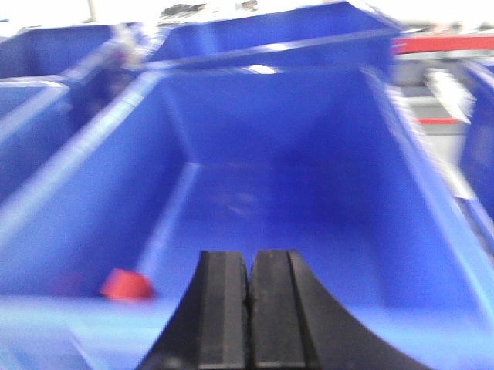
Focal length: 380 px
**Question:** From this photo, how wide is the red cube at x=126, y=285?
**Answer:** About 1.3 inches

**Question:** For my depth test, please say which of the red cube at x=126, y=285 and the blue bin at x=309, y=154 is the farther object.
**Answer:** The blue bin

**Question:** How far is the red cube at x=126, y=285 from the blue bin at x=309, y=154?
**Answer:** About 14.8 inches

